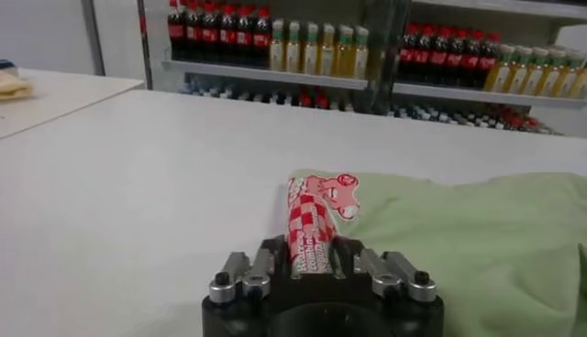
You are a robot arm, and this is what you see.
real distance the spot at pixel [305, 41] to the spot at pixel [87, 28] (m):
1.49
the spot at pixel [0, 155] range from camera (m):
0.30
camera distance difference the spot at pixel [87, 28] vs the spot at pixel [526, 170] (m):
1.46
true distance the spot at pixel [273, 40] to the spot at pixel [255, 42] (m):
0.08
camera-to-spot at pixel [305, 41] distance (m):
1.29
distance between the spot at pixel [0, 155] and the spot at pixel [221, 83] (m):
1.36
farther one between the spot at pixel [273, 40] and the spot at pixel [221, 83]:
spot at pixel [221, 83]
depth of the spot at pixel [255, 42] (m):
1.28
